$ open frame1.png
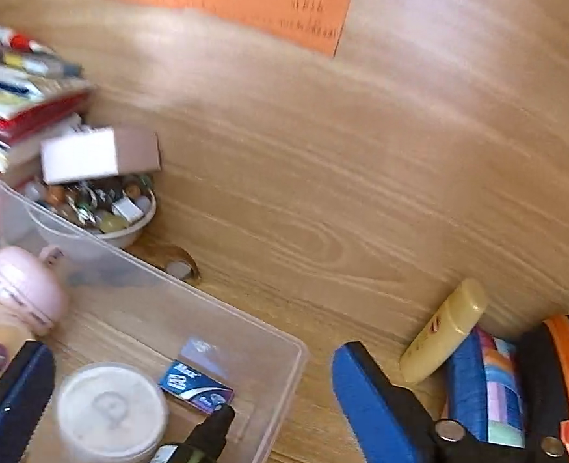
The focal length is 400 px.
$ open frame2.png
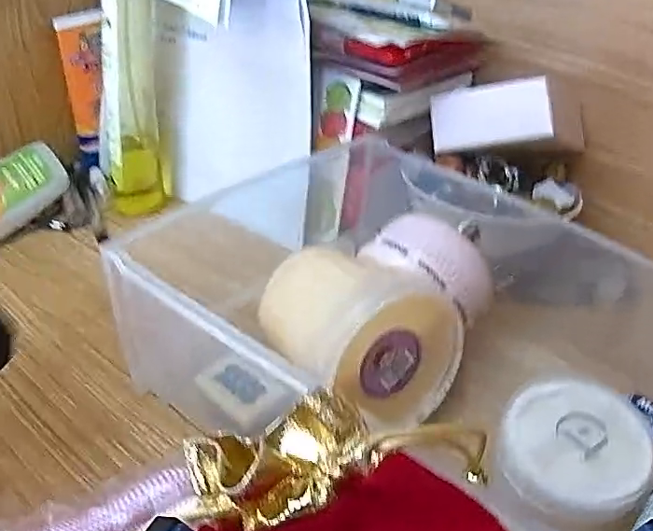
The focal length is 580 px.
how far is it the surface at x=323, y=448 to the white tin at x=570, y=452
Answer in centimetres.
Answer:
11.0 centimetres.
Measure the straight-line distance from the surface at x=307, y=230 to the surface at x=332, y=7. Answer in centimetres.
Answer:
13.3 centimetres.
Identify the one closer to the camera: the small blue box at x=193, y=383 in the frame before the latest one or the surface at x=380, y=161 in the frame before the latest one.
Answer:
The small blue box at x=193, y=383 in the frame before the latest one.
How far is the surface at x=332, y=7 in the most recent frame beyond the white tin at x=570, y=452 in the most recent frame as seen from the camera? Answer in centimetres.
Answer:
12.5 centimetres.
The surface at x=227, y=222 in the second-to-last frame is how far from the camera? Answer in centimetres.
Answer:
35.3 centimetres.
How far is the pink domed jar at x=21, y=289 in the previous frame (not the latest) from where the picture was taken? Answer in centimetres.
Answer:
19.8 centimetres.
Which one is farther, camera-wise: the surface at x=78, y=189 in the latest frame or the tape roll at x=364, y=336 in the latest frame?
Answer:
The surface at x=78, y=189 in the latest frame.
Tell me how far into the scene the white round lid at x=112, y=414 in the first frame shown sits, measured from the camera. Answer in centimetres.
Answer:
19.1 centimetres.
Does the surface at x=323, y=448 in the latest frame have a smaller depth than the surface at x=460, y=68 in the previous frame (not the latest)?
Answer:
Yes.
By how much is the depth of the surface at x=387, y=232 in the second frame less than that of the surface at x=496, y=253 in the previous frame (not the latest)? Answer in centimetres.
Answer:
5.9 centimetres.
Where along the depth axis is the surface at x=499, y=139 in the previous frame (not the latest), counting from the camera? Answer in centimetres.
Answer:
27.1 centimetres.
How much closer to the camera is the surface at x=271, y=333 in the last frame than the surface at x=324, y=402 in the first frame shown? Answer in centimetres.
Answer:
5.5 centimetres.
